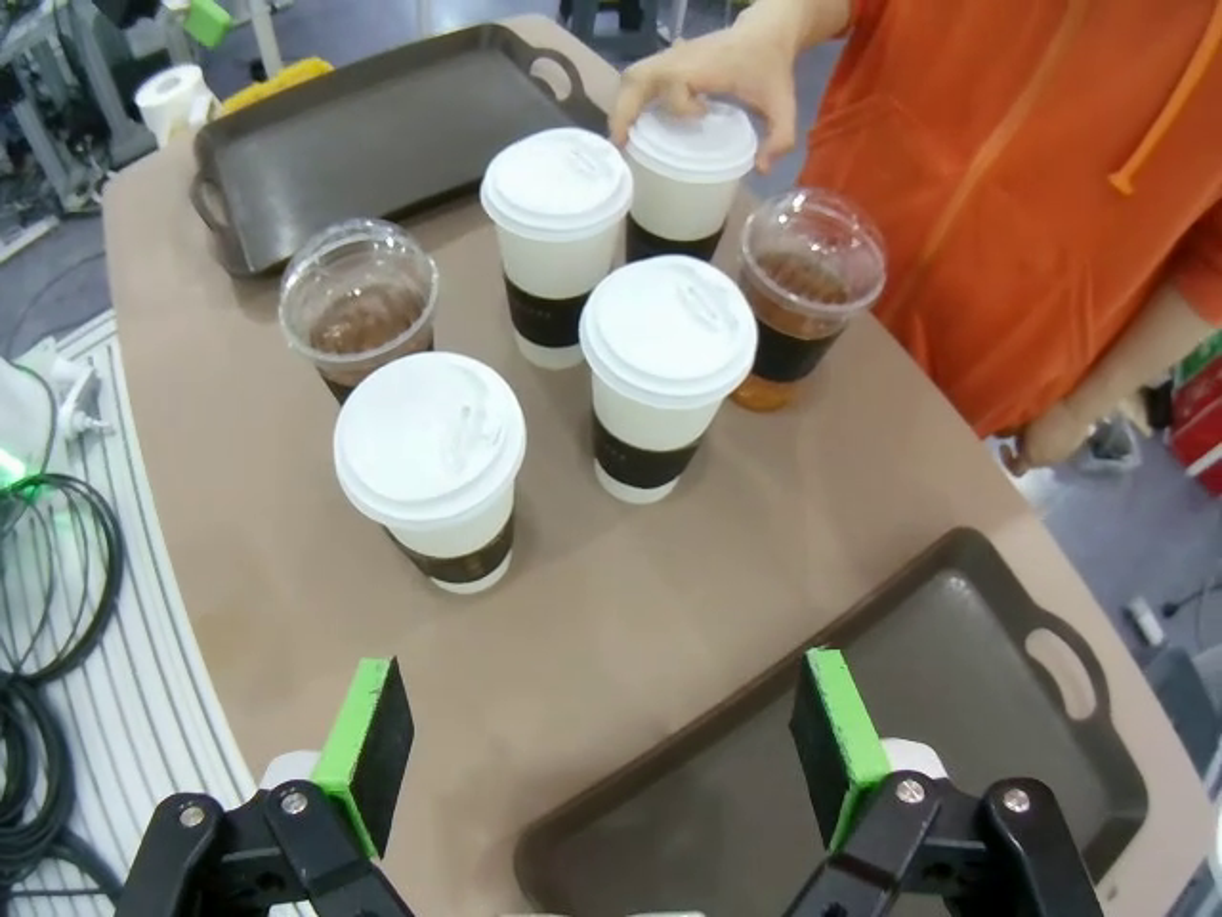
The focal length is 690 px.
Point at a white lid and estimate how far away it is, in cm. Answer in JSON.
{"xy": [669, 323], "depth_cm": 33.7}
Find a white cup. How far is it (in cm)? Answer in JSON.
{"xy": [558, 190], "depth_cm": 37.7}
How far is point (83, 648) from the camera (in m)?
0.51
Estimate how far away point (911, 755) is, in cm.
10.2
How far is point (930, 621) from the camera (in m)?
0.45
